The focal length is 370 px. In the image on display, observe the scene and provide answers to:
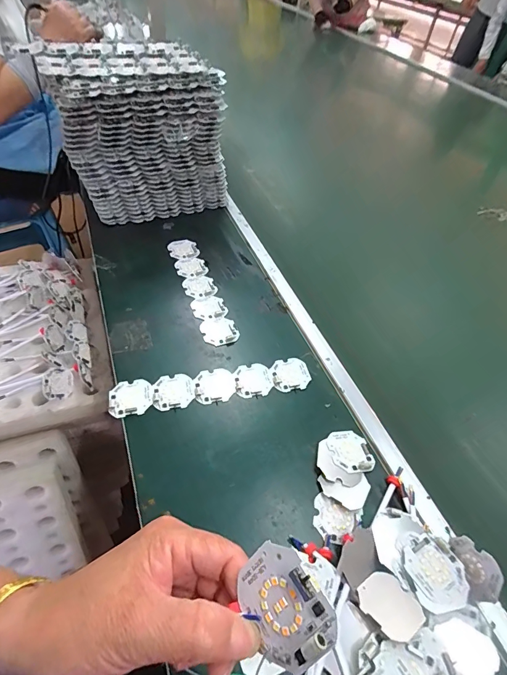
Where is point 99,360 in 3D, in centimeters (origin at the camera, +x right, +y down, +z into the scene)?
(-25.5, 3.8, 62.1)

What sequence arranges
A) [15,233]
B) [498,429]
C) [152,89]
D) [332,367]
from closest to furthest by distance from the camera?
[332,367] < [152,89] < [498,429] < [15,233]

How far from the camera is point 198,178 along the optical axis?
66.3 cm

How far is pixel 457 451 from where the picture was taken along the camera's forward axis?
77.7 cm

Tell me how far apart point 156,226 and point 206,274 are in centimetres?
15.9

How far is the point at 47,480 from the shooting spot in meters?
0.605

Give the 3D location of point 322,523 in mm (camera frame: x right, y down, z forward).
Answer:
(66, 177, 356)

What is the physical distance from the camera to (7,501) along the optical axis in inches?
23.05

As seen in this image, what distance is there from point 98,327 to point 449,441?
2.420 feet

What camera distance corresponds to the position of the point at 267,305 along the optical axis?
1.815 feet

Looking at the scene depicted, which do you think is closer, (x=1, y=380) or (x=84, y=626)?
(x=84, y=626)

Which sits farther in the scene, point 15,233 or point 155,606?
point 15,233

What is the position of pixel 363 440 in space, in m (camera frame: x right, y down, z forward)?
(0.122, 0.114, 0.416)

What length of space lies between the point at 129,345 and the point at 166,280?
5.37 inches

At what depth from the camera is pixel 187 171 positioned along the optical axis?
2.112 ft

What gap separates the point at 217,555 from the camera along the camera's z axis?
19.4 centimetres

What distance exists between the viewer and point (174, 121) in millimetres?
565

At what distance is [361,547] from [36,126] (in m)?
1.335

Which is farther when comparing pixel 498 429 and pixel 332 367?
pixel 498 429

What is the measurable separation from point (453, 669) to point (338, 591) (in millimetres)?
91

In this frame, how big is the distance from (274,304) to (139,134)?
329 mm

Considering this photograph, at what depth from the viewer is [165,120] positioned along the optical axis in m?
0.563

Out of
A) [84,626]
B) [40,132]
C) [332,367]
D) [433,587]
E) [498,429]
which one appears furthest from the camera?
[40,132]
